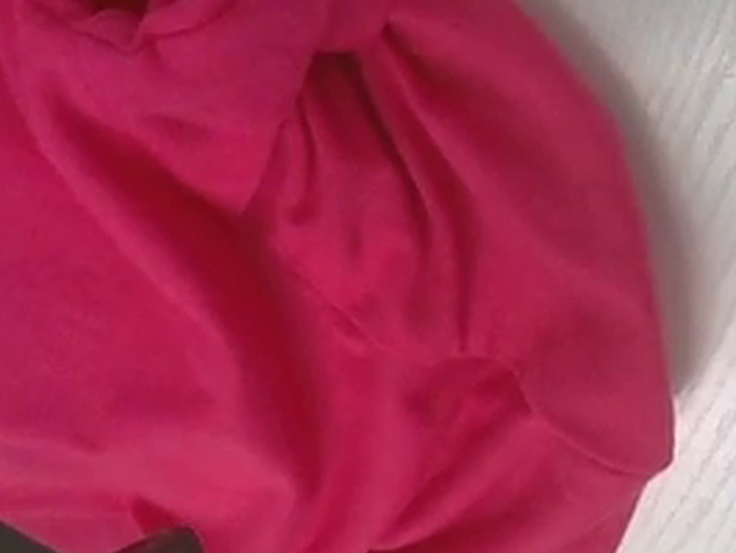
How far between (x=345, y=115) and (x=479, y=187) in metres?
0.028

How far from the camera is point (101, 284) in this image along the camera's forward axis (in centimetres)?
22.9

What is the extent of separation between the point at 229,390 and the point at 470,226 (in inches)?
2.42

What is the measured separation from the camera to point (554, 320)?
0.715 ft

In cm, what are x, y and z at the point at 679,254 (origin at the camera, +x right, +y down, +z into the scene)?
(6.1, -0.5, 21.0)

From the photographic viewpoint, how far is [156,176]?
0.685ft

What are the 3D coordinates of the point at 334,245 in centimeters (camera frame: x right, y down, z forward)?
(-0.6, -0.6, 22.0)

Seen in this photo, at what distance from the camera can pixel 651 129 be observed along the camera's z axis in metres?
0.200

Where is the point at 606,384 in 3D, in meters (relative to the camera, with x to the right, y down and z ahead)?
(0.048, 0.022, 0.216)

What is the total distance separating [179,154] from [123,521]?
0.405ft

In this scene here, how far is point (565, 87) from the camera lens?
19.7 centimetres

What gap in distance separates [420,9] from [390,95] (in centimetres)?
1.7

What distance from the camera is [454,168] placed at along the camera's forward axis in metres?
0.213

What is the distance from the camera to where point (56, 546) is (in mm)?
322

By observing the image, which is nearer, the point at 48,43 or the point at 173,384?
the point at 48,43

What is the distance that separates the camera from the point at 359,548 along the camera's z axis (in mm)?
261

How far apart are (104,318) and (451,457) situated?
0.264ft

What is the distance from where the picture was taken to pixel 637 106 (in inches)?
7.82

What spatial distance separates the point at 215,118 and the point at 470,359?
78mm
